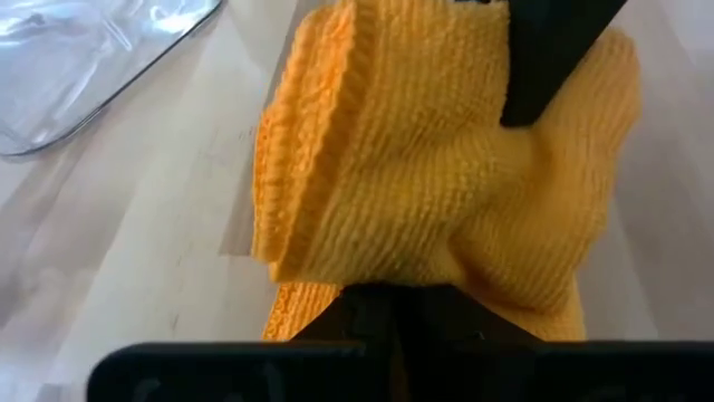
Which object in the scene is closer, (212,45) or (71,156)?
(71,156)

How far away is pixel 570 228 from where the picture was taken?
0.251 ft

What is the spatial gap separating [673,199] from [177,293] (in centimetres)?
16.1

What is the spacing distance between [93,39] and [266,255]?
21.1 centimetres

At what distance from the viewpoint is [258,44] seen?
0.181 m

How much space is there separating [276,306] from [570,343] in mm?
78

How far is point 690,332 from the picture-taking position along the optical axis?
93 mm

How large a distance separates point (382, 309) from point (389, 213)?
0.019 metres

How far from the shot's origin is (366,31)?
0.063 meters

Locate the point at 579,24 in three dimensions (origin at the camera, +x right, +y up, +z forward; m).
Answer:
(0.041, 0.034, 0.067)

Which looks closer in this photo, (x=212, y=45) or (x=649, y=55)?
(x=649, y=55)

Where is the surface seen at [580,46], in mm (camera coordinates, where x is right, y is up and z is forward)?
(43, 31, 70)

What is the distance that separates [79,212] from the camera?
0.460 feet

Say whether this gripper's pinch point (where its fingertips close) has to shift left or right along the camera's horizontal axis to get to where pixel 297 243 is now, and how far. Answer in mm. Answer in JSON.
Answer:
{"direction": "left", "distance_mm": 23}

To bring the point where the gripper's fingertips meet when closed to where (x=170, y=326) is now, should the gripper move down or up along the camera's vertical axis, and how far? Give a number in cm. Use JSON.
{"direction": "down", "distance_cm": 1.9}

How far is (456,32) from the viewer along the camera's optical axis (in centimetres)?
6.5

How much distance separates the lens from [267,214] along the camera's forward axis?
2.91 inches

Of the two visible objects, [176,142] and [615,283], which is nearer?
[615,283]

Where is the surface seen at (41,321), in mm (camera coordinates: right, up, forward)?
(-106, -39, 119)

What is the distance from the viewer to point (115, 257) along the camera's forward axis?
12.8cm

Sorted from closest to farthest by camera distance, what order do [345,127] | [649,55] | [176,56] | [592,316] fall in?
1. [345,127]
2. [592,316]
3. [649,55]
4. [176,56]

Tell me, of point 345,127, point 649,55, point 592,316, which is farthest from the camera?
point 649,55

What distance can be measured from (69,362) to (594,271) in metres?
0.160

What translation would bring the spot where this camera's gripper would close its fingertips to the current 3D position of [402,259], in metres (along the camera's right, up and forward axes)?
(-0.002, 0.008, -0.036)

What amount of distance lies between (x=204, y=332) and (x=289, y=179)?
0.067 metres

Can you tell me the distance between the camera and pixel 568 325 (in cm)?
8.5

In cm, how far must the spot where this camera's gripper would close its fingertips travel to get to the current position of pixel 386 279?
3.3
